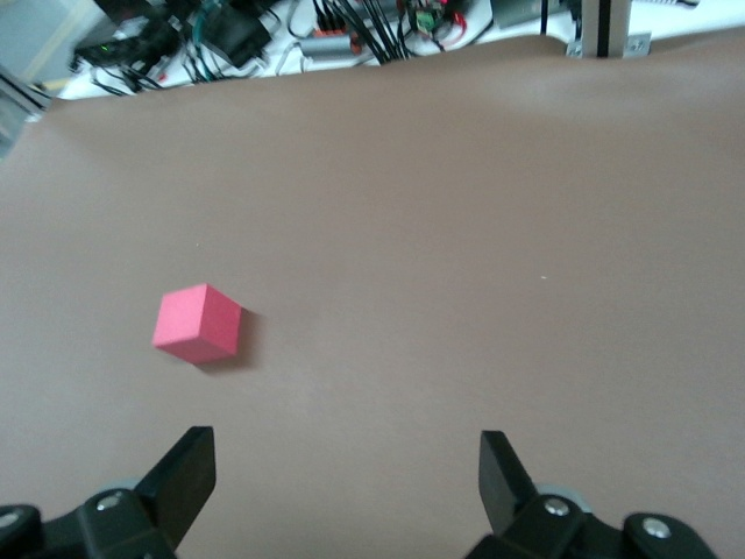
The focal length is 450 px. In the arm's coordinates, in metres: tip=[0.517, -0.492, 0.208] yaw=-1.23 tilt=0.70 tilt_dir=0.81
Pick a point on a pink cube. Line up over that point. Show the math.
Pink cube: at (198, 325)
Spot straight below the gripper: (467, 499)
Offset right in the image ≈ -0.232 m
Offset up in the image ≈ 0.159 m
Image right, in the arm's axes = (cos(yaw), sin(yaw)) = (cos(-1.23), sin(-1.23)) = (0.334, -0.942)
Image up, in the arm's axes = (-sin(yaw), cos(yaw)) = (0.942, 0.334)
Move = offset right · image right + offset up · image up = -0.232 · (0.334, -0.942) + 0.159 · (0.942, 0.334) = (0.072, 0.272) m
New position = tip + move = (0.517, -0.492) + (0.072, 0.272) = (0.589, -0.220) m
Distance to move = √(0.072² + 0.272²) = 0.281 m
Lined up before the move (within 0.02 m)? 0.281 ≥ 0.02, so no
